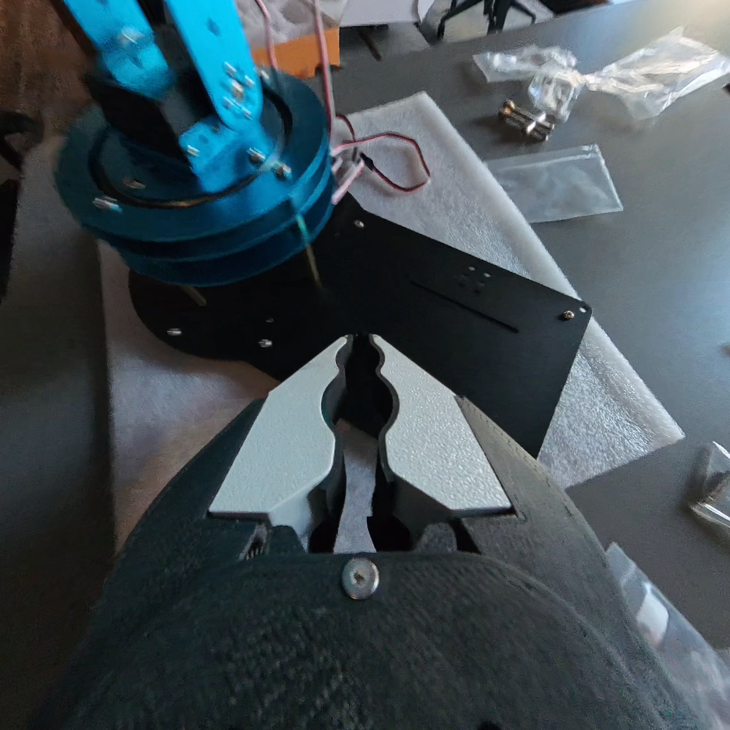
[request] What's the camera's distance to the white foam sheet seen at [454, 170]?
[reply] 22.6 cm.
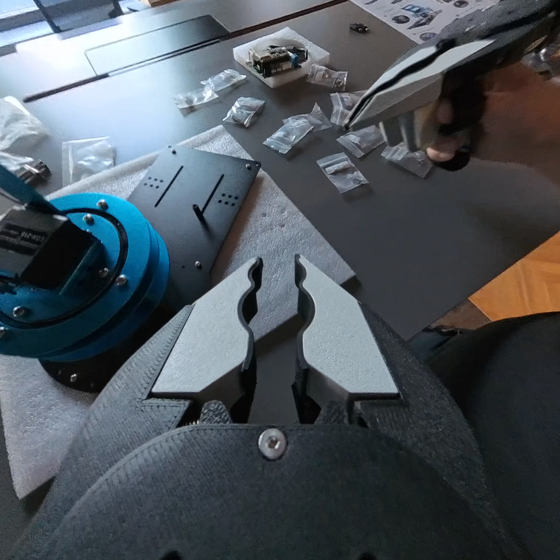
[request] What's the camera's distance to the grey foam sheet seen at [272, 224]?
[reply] 25.9 cm.
